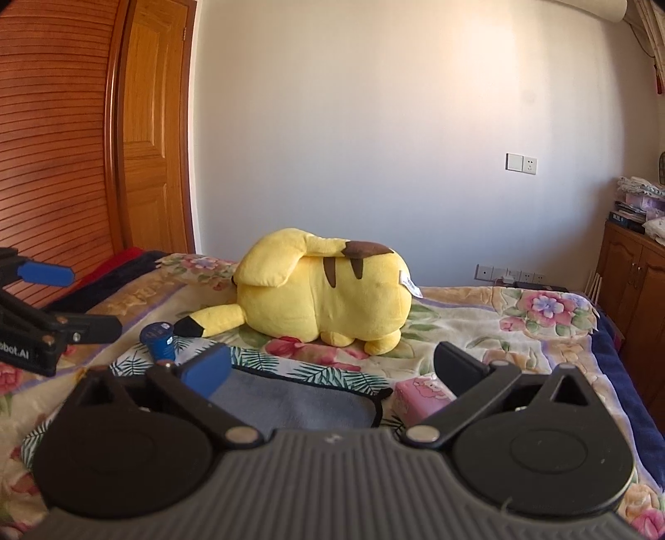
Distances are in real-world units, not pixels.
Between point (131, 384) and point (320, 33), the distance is 5.7 feet.
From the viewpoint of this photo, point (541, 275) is 4.5 feet away.
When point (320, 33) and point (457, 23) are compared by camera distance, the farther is point (320, 33).
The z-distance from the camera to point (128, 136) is 3.9 feet.
